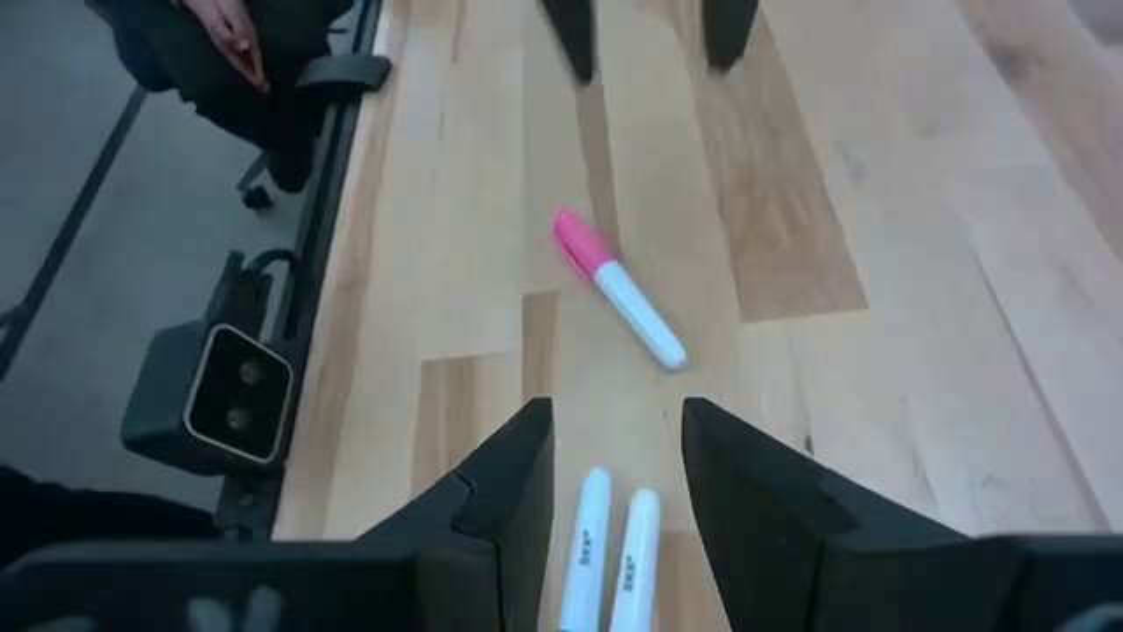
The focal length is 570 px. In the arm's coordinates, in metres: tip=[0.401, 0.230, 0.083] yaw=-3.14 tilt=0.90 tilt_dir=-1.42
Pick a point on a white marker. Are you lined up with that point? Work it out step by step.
White marker: pixel (634, 604)
Spot straight below the gripper: (646, 515)
Error right in the picture ≈ -0.005 m
Error up in the picture ≈ -0.027 m
Picture right, in the arm's axes = (cos(yaw), sin(yaw)) = (cos(-3.14), sin(-3.14)) = (-1.000, -0.002)
Picture up, in the arm's axes = (-sin(yaw), cos(yaw)) = (0.002, -1.000)
Move = error right × picture right + error up × picture up = -0.005 × (-1.000, -0.002) + (-0.027) × (0.002, -1.000) = (0.005, 0.027) m
Goal = tip + move = (0.401, 0.230) + (0.005, 0.027) = (0.406, 0.257) m
Distance to move = √(0.005² + 0.027²) = 0.027 m
Lined up (within 0.02 m)? 0.027 ≥ 0.02, so no
